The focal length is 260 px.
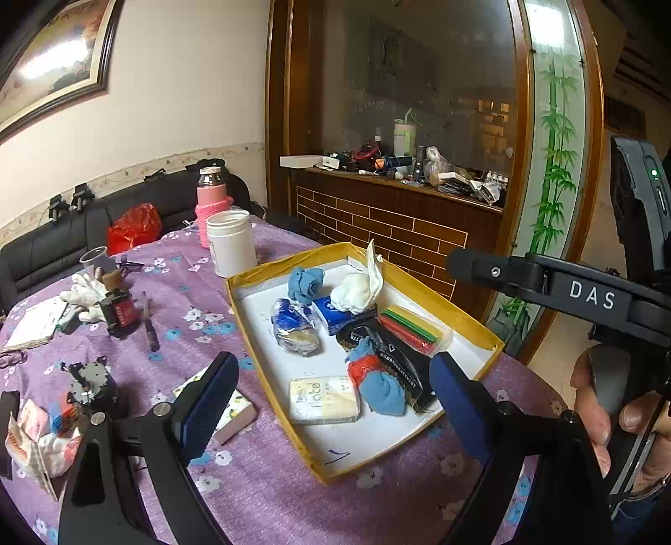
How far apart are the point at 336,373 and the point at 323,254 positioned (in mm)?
231

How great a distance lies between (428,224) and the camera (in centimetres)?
87.3

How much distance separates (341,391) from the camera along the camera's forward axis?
9.08 inches

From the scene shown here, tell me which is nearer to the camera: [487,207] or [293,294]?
[293,294]

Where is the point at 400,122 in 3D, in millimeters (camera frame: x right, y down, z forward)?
(299, -729, 983)

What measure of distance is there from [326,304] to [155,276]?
0.379 m

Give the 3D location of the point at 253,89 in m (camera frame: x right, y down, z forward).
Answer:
(-0.603, -1.430, 1.443)

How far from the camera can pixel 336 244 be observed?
45.5cm

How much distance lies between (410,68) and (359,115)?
405 millimetres

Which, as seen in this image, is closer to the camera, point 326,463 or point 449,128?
point 326,463

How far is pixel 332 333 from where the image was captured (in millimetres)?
320

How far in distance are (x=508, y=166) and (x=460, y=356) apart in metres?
0.796

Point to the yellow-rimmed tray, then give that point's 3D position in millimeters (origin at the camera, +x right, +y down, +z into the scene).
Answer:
(439,304), at (138, 30, 321)

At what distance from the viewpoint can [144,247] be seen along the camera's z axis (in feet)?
1.801

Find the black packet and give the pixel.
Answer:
(401,361)

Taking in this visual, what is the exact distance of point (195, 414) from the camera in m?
0.066

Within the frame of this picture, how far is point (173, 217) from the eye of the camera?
1.252 meters

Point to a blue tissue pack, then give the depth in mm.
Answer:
[331, 312], 321 mm

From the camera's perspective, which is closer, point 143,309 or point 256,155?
point 143,309

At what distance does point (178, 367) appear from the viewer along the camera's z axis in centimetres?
26.0

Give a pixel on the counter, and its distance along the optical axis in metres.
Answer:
(259, 481), 0.163 metres
